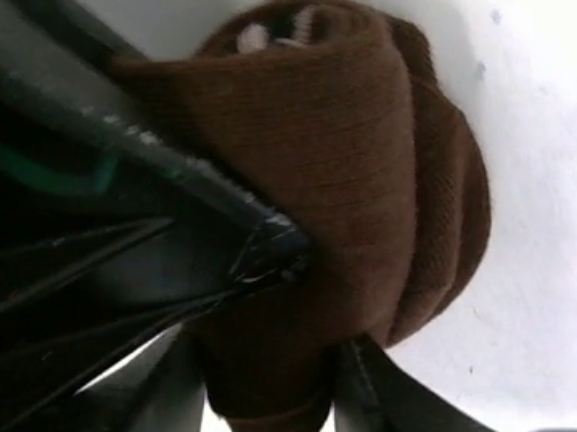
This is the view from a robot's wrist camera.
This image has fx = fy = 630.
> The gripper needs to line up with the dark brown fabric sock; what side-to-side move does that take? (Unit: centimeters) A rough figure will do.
1 centimetre to the right.
